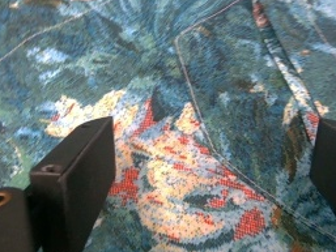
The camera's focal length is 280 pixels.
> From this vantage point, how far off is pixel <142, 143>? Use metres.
0.120 m from the camera.
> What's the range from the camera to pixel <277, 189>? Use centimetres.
Estimated at 10.6 cm.
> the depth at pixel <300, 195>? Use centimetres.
Somewhere near 9.2 cm.
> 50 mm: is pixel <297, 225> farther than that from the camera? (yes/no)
yes
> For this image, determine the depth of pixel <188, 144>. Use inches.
Its depth is about 4.7 in.
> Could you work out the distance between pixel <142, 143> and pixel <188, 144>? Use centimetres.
Roughly 2.0 cm.
